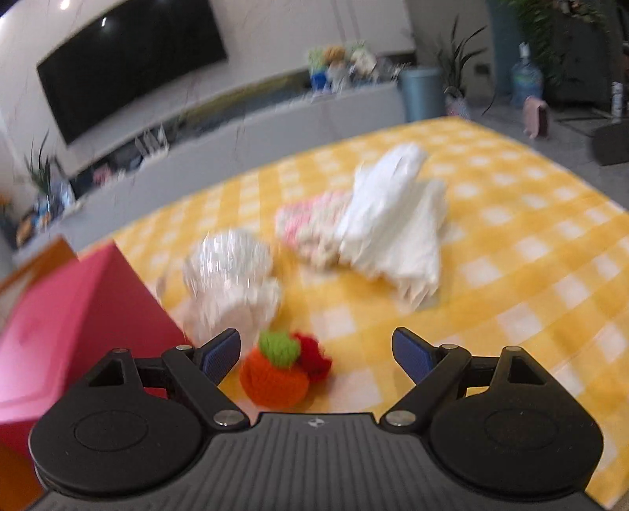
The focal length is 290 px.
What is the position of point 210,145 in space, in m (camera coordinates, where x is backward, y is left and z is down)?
(-1.488, 0.596, -0.654)

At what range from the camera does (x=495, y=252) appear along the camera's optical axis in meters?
0.22

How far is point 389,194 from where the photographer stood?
205 mm

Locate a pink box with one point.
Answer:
[66,326]

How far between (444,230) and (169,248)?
340 millimetres

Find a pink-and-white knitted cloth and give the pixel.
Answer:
[311,224]

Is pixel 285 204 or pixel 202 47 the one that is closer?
pixel 285 204

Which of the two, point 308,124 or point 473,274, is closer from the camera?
point 473,274

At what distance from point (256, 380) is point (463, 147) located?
0.41 metres

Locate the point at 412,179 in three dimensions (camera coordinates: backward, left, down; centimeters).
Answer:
(-21.5, -7.5, -6.4)

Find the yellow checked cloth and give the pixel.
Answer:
[510,220]

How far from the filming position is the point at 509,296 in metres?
0.18

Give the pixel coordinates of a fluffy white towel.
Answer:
[392, 224]

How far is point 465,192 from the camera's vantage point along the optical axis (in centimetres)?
29.3

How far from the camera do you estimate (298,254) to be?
26.7 cm

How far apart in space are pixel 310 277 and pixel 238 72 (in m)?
1.75

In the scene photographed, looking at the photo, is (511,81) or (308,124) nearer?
(308,124)

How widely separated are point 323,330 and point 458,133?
0.41 metres

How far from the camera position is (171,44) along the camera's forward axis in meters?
1.18

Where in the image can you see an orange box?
(43,259)

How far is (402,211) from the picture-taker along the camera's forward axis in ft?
0.70

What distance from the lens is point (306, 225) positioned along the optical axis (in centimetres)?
26.1
